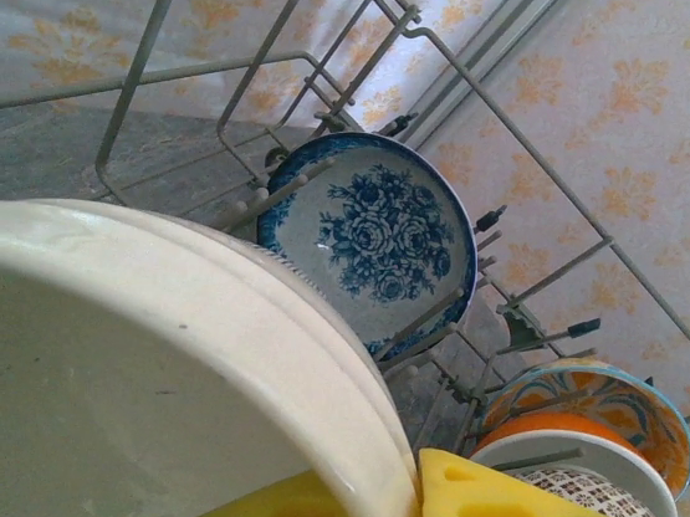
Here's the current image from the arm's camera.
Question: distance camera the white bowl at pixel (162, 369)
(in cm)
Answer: 10.2

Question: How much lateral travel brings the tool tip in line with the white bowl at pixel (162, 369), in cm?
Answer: 5.1 left

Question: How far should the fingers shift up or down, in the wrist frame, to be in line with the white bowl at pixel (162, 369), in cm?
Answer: 1.3 up

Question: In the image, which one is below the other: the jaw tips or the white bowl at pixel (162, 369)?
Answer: the jaw tips

